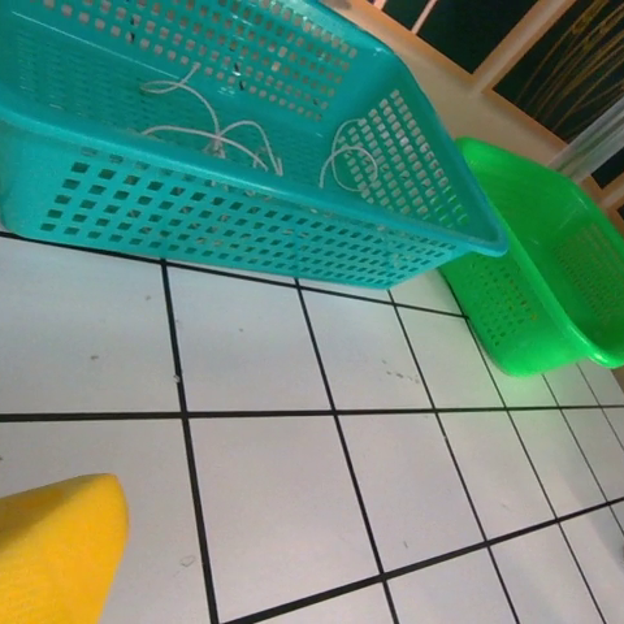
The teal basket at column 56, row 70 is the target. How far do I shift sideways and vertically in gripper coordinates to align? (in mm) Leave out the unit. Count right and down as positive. [-212, -67]
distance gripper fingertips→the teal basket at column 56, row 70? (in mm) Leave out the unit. 378
